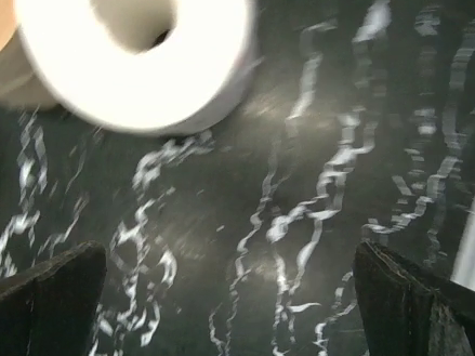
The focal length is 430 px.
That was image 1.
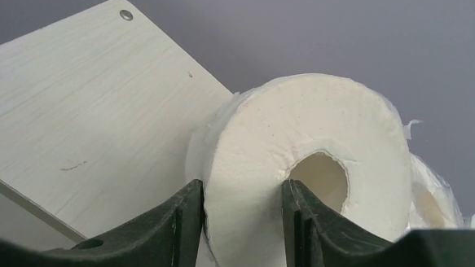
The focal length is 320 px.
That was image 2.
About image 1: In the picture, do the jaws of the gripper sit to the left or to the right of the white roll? right
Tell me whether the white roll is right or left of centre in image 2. right
